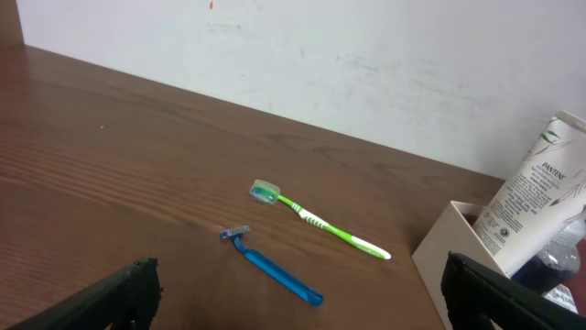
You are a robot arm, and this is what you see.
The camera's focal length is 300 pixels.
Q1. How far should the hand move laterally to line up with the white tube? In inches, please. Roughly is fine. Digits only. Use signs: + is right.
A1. 8

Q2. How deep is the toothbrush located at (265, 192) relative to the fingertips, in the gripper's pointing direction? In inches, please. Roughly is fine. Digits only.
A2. 10

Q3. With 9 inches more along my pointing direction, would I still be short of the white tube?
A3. No

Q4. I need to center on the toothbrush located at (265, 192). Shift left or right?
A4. left

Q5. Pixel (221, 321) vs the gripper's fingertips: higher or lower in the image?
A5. Lower

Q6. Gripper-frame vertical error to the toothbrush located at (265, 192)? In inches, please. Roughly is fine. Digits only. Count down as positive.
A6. 5

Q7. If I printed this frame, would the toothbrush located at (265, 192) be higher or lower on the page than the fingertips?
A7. Higher

